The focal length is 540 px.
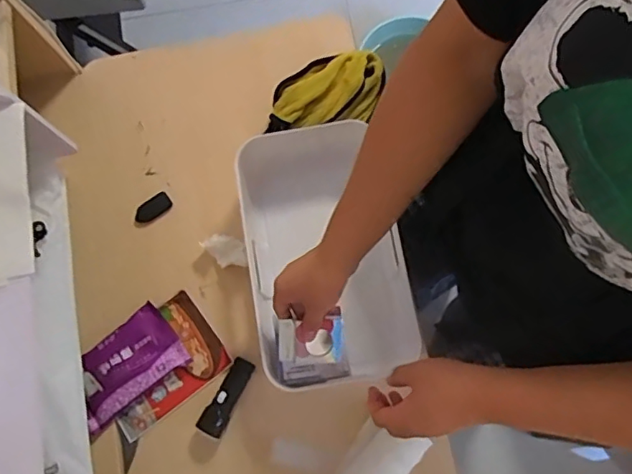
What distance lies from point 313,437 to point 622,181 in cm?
50.6

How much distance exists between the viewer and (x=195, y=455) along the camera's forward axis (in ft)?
2.136

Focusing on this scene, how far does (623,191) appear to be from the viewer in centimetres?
25.2

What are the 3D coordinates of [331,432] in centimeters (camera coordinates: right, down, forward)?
(2.0, 23.6, 65.2)

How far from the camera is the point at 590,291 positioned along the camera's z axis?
39.6 centimetres

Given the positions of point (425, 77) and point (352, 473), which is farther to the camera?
point (352, 473)

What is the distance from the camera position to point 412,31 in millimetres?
1432

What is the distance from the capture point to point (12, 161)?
0.452 meters

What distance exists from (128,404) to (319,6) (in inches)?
50.17

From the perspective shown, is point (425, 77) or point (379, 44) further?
point (379, 44)

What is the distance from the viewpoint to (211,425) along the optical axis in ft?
2.105

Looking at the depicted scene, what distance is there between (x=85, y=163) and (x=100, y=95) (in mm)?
104

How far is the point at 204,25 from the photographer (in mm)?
1580

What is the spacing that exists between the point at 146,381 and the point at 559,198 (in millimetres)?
535

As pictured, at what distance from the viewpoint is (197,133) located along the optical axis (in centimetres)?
77.8

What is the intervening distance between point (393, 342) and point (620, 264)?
390mm

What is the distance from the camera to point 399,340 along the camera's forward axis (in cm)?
65.2

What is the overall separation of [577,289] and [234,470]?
1.473 feet

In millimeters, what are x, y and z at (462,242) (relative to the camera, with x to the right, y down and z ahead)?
(133, 5, 485)

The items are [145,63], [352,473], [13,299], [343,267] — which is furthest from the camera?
[145,63]

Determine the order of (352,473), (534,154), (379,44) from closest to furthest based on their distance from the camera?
1. (534,154)
2. (352,473)
3. (379,44)

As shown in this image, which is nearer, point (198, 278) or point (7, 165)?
point (7, 165)

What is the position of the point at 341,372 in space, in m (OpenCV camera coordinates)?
(0.030, 0.155, 0.617)
